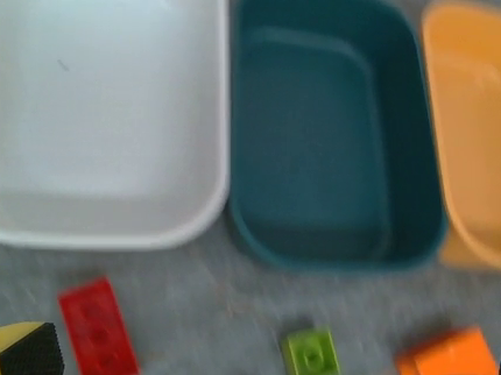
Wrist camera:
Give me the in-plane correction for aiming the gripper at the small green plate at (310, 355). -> 2.1 centimeters right / 18.0 centimeters down
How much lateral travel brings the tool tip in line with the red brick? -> 11.3 centimeters left
